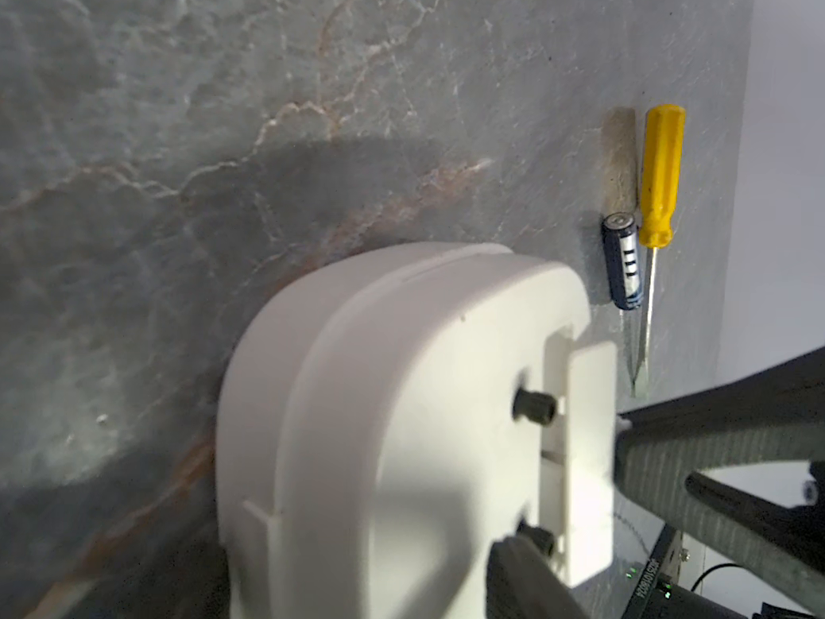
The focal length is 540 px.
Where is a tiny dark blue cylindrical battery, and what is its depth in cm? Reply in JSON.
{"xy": [621, 231], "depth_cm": 24.0}
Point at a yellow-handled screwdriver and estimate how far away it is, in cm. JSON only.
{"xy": [664, 121], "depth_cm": 25.8}
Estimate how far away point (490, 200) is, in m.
0.167
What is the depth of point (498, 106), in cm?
16.5
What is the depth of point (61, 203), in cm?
7.7
